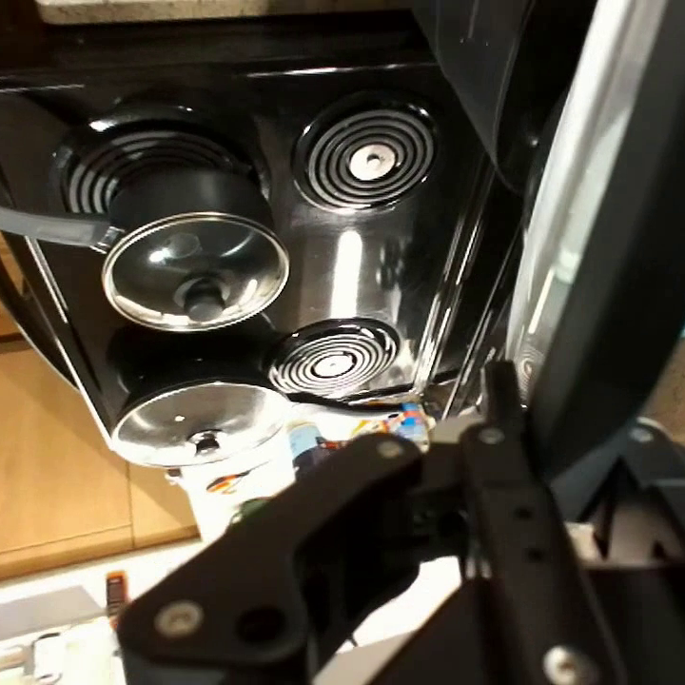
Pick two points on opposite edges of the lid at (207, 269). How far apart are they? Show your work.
Physical size ≈ 18.9 cm
Opposite edges: (104, 283), (287, 260)
Size in the image = sqrt((287 - 104)^2 + (283 - 260)^2) = 184 px
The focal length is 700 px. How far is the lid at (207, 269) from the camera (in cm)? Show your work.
Depth = focal length * physical size / size in the image = 700 * 18.9 / 184 = 71.9 cm
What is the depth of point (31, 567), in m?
1.80
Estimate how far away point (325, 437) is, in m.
1.39
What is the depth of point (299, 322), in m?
1.04
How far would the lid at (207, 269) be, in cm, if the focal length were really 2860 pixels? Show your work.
Depth = focal length * physical size / size in the image = 2860 * 18.9 / 184 = 293.8 cm
